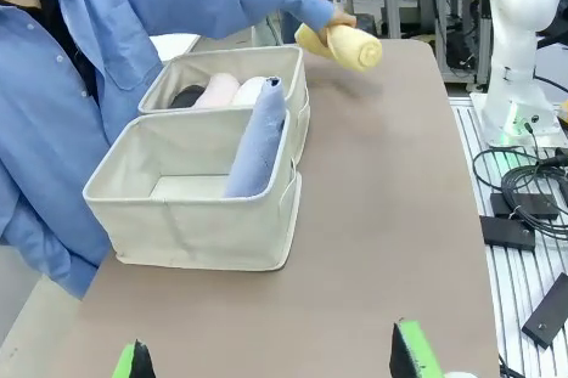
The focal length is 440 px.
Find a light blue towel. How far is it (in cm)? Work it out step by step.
Pixel: (257, 151)
Endpoints: (243, 135), (278, 146)
Size in the image = sqrt((278 - 243)**2 + (146 - 135)**2) = 37 px
Real size ~ 5.4 cm
Distance from the camera = focal length * real size / size in the image = 440 * 5.4 / 37 = 64.2 cm
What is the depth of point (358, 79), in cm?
95.2
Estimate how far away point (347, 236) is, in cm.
64.1
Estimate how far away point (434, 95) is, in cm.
85.2
